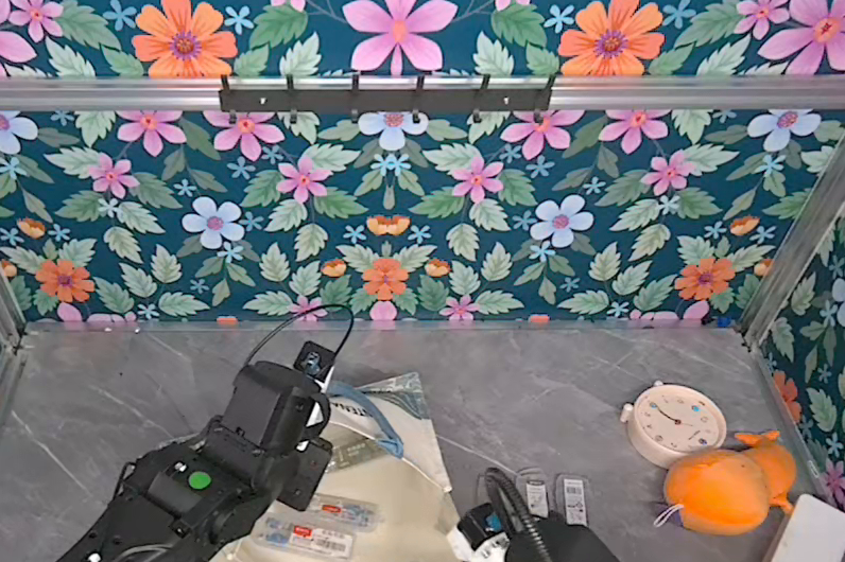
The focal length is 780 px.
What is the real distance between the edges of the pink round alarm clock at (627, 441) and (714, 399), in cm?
14.8
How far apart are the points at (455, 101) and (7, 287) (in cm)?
74.0
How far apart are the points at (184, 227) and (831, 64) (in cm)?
85.5
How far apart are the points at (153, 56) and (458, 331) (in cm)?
59.9
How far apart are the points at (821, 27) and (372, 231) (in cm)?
59.4
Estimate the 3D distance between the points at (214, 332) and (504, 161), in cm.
51.7
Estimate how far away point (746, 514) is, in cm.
93.7
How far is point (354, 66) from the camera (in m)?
0.94
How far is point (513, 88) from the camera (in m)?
0.94
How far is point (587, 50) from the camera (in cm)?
92.2
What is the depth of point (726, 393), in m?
1.15
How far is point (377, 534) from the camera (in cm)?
100.1
